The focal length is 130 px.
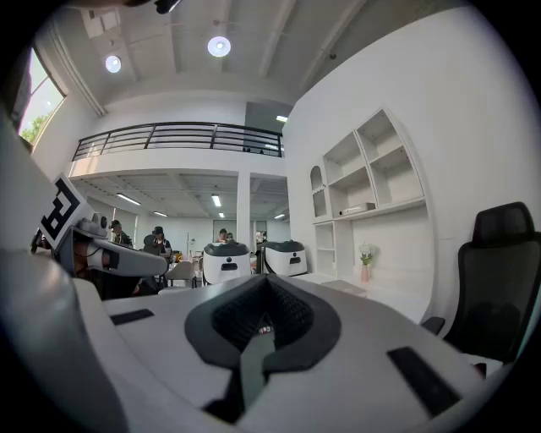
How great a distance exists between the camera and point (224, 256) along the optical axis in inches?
49.43

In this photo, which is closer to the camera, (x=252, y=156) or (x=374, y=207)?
(x=374, y=207)

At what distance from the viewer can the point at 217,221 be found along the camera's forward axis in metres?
5.477

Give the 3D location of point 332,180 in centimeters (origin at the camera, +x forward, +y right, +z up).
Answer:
(113.3, 61.4, 31.3)

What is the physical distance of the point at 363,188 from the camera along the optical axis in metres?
0.986

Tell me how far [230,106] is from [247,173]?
2444mm

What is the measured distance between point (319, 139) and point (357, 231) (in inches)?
51.46

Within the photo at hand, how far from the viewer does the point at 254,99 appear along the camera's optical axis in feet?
10.039

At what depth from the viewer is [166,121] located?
228.5 cm

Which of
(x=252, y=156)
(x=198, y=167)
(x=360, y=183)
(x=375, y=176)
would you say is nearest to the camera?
(x=375, y=176)

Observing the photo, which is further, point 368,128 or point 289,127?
point 289,127

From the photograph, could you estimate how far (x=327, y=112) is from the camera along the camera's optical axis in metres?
1.336

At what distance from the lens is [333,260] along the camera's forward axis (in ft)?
4.225

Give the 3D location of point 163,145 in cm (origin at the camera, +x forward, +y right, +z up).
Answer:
(214.1, -231.4, 150.0)

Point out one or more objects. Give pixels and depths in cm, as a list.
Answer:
- desk [371, 292]: 58.7 cm

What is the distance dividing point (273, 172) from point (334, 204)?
5.638ft

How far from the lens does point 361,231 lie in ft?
3.293

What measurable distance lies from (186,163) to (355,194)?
265.5 cm
